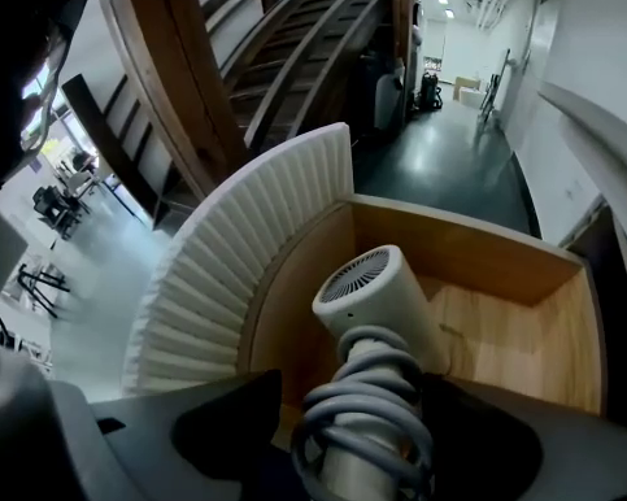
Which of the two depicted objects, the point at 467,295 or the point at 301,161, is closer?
the point at 301,161

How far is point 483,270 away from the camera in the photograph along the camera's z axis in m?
0.168

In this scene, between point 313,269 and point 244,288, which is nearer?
point 244,288

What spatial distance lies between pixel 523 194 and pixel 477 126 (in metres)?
1.864

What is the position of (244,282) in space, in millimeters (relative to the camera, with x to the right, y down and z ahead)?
(-53, 24, 147)

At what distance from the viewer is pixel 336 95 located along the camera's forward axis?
1.064 metres

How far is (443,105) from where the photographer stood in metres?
2.768

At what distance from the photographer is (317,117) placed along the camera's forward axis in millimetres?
1010

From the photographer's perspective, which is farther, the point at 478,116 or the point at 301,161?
the point at 478,116

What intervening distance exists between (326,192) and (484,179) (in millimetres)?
1922

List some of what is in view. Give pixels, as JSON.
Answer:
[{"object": "handle", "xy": [368, 460]}, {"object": "wooden staircase", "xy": [256, 30]}]

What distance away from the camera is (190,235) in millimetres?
105

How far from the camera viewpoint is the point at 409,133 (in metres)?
1.965

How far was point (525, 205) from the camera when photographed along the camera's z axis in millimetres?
1003

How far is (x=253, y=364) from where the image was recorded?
12.8 centimetres

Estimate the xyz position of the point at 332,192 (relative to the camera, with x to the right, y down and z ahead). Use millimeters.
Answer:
(19, -59, 195)

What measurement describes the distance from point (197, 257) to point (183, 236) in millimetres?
14

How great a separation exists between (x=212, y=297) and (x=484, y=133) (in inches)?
137.60
